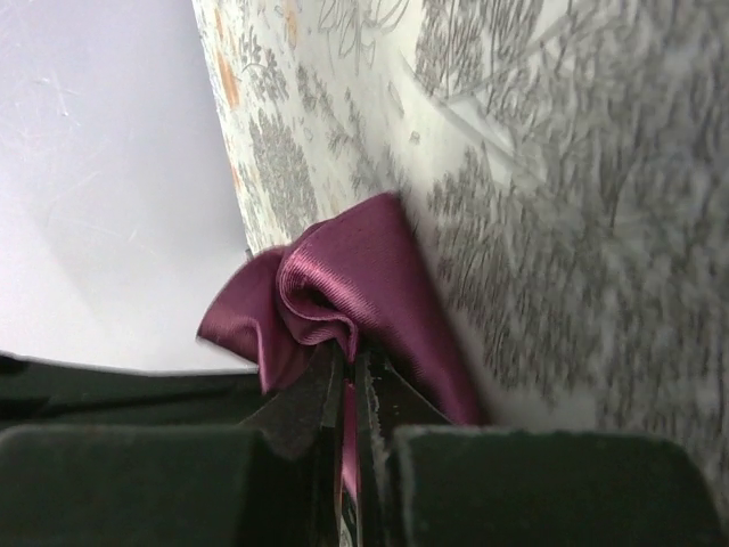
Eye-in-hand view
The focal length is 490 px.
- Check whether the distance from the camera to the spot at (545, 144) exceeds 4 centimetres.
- yes
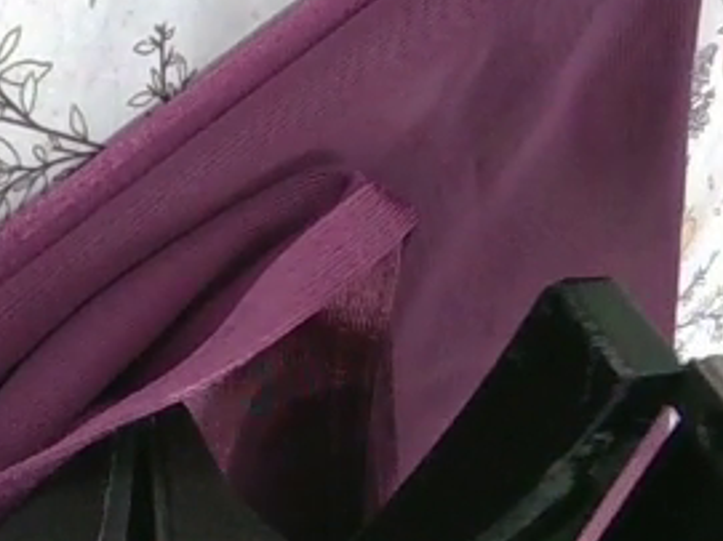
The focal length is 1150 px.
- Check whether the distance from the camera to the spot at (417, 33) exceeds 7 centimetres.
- yes
